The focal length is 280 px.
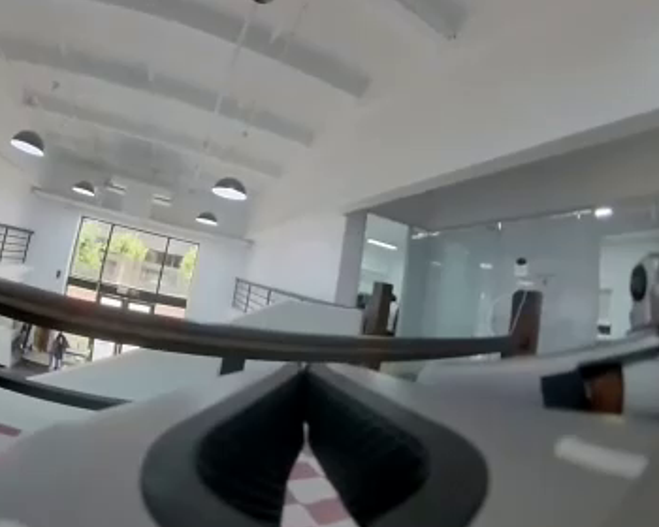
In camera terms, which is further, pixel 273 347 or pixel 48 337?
pixel 48 337

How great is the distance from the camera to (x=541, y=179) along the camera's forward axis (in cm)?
244.4

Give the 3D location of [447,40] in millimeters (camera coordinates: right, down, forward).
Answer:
(1149, -1994, 2074)

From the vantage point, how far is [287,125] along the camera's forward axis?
4.081 m

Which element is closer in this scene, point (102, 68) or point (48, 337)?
point (102, 68)

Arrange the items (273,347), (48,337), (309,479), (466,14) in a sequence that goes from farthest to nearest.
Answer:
1. (48,337)
2. (466,14)
3. (273,347)
4. (309,479)

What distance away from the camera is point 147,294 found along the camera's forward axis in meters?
4.994

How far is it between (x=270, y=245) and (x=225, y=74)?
3.272 m

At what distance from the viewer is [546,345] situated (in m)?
2.976

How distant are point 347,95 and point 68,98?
4.662m

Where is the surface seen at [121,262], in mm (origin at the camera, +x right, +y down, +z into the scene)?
(-4084, 83, 4760)

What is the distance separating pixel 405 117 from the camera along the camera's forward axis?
2593mm

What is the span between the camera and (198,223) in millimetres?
5280

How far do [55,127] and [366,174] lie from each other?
5735 mm

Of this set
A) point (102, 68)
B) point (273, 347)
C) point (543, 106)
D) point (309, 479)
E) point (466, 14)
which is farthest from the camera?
point (102, 68)

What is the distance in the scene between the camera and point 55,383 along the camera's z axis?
1.306 metres

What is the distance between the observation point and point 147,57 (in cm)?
266.3

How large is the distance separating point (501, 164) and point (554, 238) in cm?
200.6

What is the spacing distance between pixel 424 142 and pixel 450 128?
0.966 ft

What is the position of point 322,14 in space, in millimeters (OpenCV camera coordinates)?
(2, -2438, 2171)

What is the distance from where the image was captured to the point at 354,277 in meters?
3.884

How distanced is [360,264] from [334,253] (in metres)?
0.403
